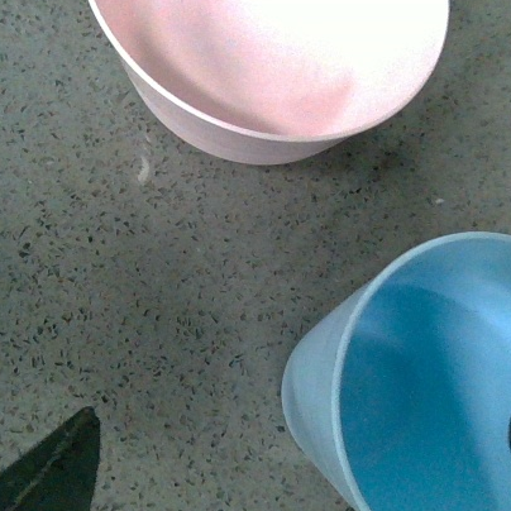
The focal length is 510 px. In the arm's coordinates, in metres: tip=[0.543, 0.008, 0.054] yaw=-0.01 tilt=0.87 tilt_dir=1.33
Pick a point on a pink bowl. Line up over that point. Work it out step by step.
Pink bowl: pixel (259, 79)
Going straight down, the gripper lands at: (222, 438)
Error right in the picture ≈ 0.006 m
Error up in the picture ≈ 0.136 m
Picture right, in the arm's axes = (cos(yaw), sin(yaw)) = (cos(-0.01), sin(-0.01)) = (1.000, -0.010)
Picture up, in the arm's axes = (-sin(yaw), cos(yaw)) = (0.010, 1.000)
Move = error right × picture right + error up × picture up = 0.006 × (1.000, -0.010) + 0.136 × (0.010, 1.000) = (0.007, 0.136) m
Goal = tip + move = (0.543, 0.008) + (0.007, 0.136) = (0.550, 0.144) m
Length of the move = √(0.007² + 0.136²) = 0.136 m
Lined up before moving (within 0.02 m)? 0.136 ≥ 0.02, so no
